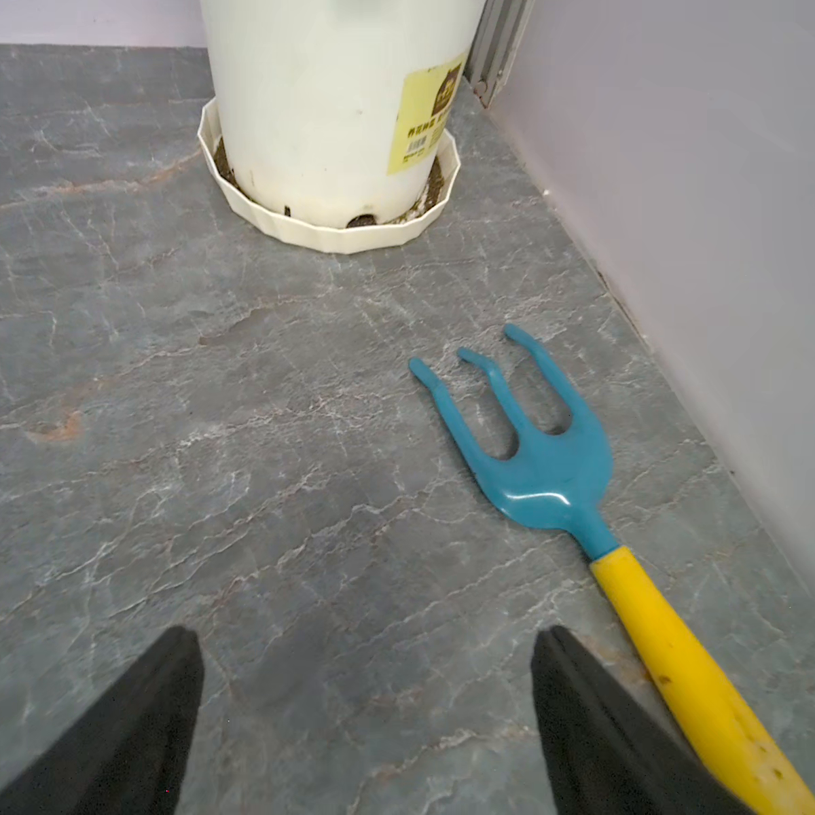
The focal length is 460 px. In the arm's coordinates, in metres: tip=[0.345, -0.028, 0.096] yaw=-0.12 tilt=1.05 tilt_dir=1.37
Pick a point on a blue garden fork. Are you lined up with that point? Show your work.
Blue garden fork: at (539, 466)
Going straight down, the gripper lands at: (331, 682)
Gap right in the image ≈ 0.089 m
Gap up in the image ≈ 0.080 m
Image right, in the arm's axes = (cos(yaw), sin(yaw)) = (cos(-0.12), sin(-0.12)) = (0.993, -0.120)
Image up, in the arm's axes = (-sin(yaw), cos(yaw)) = (0.120, 0.993)
Move = gap right × image right + gap up × image up = 0.089 × (0.993, -0.120) + 0.080 × (0.120, 0.993) = (0.098, 0.069) m
New position = tip + move = (0.345, -0.028) + (0.098, 0.069) = (0.443, 0.041) m
Length of the move = √(0.098² + 0.069²) = 0.120 m
Lined up (within 0.02 m)? 0.120 ≥ 0.02, so no
